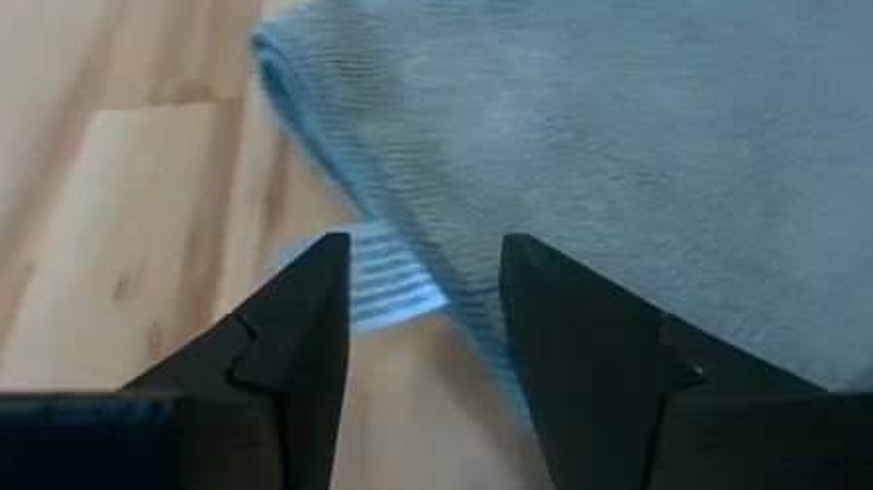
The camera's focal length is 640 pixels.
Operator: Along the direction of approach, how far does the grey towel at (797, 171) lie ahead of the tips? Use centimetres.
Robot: 2.9
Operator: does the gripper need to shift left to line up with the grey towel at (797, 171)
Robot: no
